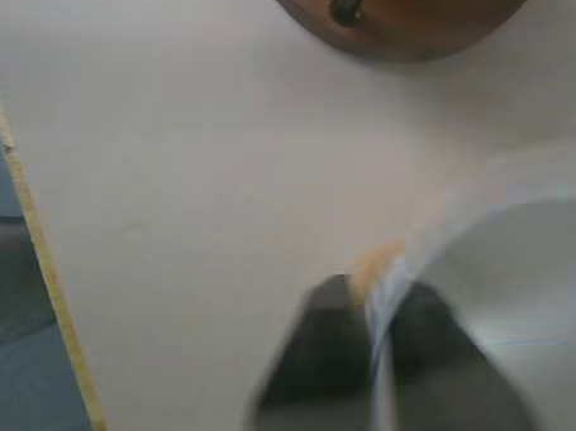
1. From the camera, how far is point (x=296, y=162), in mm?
160 mm
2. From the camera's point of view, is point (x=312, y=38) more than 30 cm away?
nope
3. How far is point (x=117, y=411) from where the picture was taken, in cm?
15.2 cm
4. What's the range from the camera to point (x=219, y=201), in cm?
15.7 cm
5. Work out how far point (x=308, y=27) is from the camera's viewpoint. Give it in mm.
161 mm
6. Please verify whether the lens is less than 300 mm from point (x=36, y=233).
yep
